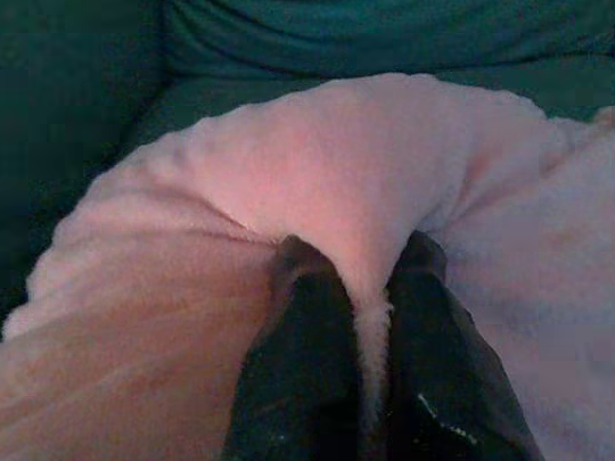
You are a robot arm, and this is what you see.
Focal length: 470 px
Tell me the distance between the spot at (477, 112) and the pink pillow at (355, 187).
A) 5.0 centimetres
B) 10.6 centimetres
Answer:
A) 5.0 centimetres
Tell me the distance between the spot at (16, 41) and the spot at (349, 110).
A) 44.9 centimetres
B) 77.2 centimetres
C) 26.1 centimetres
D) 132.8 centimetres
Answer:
C) 26.1 centimetres
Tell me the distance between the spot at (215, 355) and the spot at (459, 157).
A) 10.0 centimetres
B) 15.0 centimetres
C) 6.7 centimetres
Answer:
C) 6.7 centimetres
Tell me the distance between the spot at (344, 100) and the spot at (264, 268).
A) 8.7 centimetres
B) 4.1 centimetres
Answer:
B) 4.1 centimetres
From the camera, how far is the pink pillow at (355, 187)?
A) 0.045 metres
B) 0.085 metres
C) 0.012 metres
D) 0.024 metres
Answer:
B) 0.085 metres
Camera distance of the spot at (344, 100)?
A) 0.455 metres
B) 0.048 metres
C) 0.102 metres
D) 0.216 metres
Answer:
C) 0.102 metres
